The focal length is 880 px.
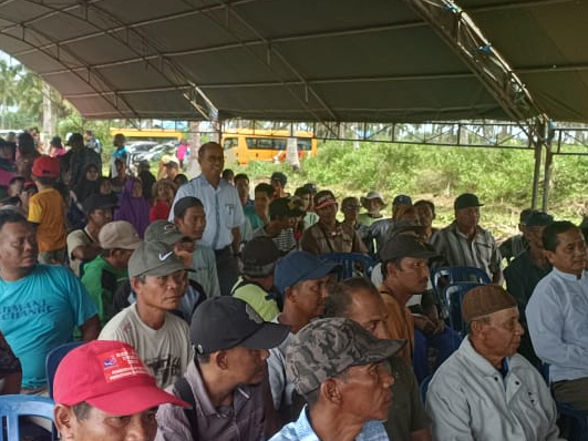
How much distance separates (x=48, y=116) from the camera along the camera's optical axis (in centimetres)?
4030

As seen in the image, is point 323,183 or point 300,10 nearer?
point 300,10

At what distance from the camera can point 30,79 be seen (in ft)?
161

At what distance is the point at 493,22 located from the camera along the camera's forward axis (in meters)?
12.2

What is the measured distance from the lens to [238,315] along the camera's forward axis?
2730 millimetres

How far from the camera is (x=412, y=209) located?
8.68m

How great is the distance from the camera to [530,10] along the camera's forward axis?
451 inches

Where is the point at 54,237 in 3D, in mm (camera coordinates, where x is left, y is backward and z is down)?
(1944, -6971, 139)

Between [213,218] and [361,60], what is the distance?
775cm

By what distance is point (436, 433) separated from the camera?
133 inches

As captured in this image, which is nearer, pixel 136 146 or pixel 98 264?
pixel 98 264

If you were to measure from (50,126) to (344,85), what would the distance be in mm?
27686

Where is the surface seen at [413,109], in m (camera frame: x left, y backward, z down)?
(-1.94, -14.77, -1.83)

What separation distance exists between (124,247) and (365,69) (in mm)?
9522

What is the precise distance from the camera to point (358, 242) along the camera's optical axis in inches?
345

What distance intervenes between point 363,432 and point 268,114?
15.7m

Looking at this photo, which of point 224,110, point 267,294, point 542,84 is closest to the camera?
point 267,294

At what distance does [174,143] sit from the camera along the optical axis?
34.7m

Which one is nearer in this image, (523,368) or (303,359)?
(303,359)

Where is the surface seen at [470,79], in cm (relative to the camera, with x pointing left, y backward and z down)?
(-254, -1321, -206)

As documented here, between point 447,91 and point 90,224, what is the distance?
320 inches

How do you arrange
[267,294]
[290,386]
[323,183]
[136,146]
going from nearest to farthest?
1. [290,386]
2. [267,294]
3. [323,183]
4. [136,146]

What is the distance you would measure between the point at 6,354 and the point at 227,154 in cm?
2595
